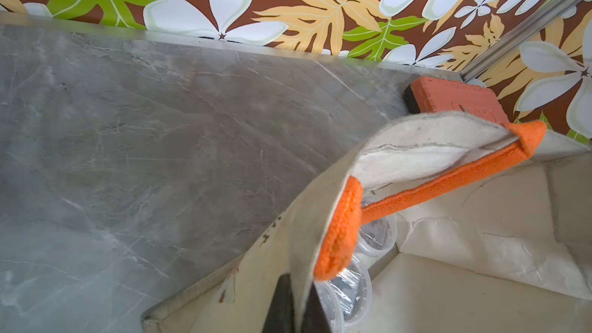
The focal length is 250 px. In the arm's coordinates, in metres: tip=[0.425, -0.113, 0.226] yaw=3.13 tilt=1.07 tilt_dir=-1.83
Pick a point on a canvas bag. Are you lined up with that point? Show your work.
Canvas bag: at (507, 291)
Where the gripper would land if it went straight down: (212, 305)
Gap right in the picture ≈ 0.269 m
Gap up in the picture ≈ 0.010 m
Picture right, in the arm's axes = (cos(yaw), sin(yaw)) = (cos(3.13), sin(3.13)) = (-1.000, 0.012)
Picture up, in the arm's axes = (-sin(yaw), cos(yaw)) = (-0.012, -1.000)
Move = gap right × picture right + gap up × picture up = 0.269 × (-1.000, 0.012) + 0.010 × (-0.012, -1.000) = (-0.269, -0.007) m
New position = tip + move = (0.425, -0.113) + (-0.269, -0.007) = (0.156, -0.120) m
Length of the move = √((-0.269)² + (-0.007)²) = 0.269 m
Lined up (within 0.02 m)? 0.269 ≥ 0.02, so no
